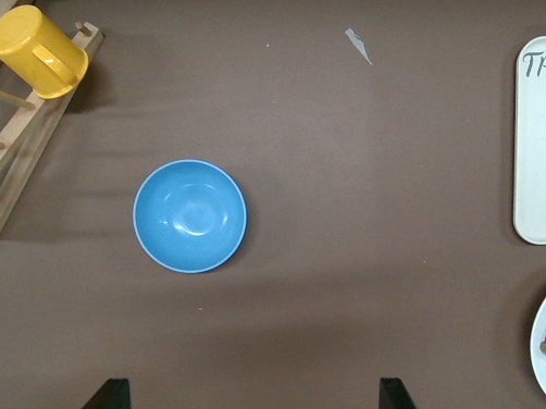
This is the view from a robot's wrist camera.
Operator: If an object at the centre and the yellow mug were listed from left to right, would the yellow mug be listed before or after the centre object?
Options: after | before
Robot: before
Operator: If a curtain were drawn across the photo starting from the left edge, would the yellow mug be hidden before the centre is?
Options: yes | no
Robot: yes
